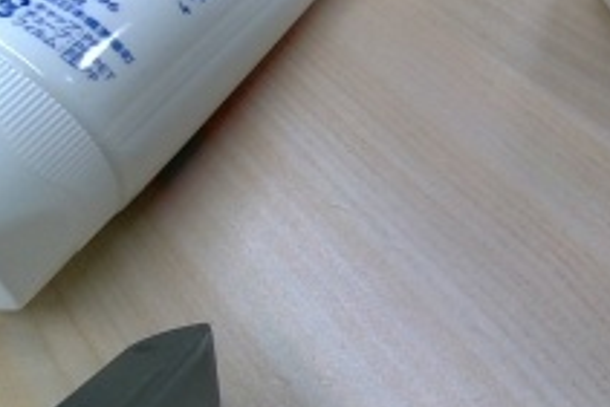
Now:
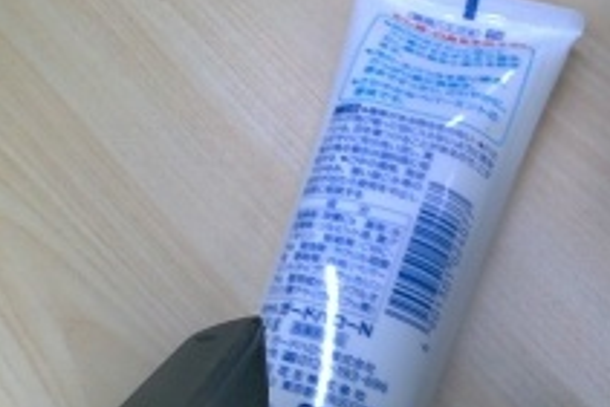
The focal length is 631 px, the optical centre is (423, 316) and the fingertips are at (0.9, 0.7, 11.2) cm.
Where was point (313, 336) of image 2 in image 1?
out of view
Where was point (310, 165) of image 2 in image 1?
out of view
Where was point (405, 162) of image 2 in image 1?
out of view
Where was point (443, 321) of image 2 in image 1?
[220, 10]
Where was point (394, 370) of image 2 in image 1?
[134, 3]
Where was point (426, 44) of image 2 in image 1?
out of view
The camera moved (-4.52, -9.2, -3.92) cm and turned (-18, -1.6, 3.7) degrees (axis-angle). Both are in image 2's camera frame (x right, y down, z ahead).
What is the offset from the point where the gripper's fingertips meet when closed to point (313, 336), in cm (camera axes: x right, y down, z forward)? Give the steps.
Same point in image 1: out of view, so can't triangulate
Depth by eye ≈ 12.4 cm
Right of the camera = (x - centre x) * depth / focal length = (313 - 423) * 12.4 / 631 = -2.2 cm
Down from the camera = (y - centre y) * depth / focal length = (336 - 316) * 12.4 / 631 = 0.4 cm
From the fingertips = (right, down, depth) - fingertips = (-2.2, 0.4, 12.4) - (0.9, 0.7, 11.2) = (-3.1, -0.3, 1.2) cm
Between the fingers? maybe
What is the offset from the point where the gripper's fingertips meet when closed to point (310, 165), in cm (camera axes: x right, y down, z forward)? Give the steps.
Same point in image 1: out of view, so can't triangulate
Depth by eye ≈ 14.5 cm
Right of the camera = (x - centre x) * depth / focal length = (310 - 423) * 14.5 / 631 = -2.6 cm
Down from the camera = (y - centre y) * depth / focal length = (165 - 316) * 14.5 / 631 = -3.5 cm
From the fingertips = (right, down, depth) - fingertips = (-2.6, -3.5, 14.5) - (0.9, 0.7, 11.2) = (-3.5, -4.2, 3.3) cm
Between the fingers? no
